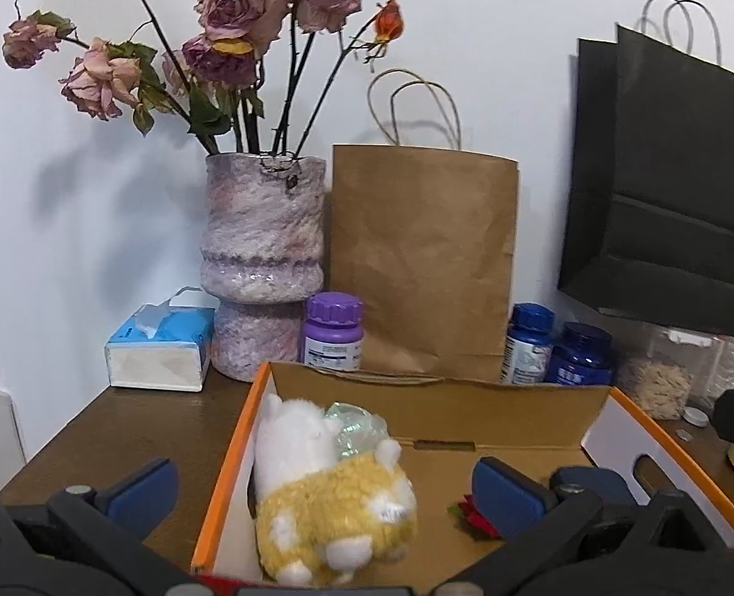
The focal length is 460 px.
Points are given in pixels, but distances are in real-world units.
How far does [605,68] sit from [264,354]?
0.491m

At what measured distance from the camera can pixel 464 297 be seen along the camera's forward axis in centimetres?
47.8

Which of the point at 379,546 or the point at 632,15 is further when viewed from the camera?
the point at 632,15

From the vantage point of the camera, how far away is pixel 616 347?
521mm

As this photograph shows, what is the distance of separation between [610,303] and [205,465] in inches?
16.41

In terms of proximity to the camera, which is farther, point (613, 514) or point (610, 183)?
point (610, 183)

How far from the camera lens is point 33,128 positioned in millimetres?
512

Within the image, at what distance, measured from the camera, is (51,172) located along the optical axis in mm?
530

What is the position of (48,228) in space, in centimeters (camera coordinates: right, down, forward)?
(-45.6, -11.4, 55.0)

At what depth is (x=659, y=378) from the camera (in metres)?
0.468

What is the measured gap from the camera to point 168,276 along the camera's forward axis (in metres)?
0.567

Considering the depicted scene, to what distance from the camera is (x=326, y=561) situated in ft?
0.603

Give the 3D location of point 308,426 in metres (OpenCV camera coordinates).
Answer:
(-0.034, 0.075, 0.263)

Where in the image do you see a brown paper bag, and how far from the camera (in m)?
[422, 257], 0.476 m

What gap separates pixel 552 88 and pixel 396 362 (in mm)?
383

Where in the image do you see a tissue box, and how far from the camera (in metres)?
[162,356], 0.422 metres

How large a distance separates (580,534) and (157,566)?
0.259ft

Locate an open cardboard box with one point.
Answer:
(453,408)

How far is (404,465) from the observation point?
357mm

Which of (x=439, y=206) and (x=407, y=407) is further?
(x=439, y=206)

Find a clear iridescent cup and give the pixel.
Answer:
(357,424)
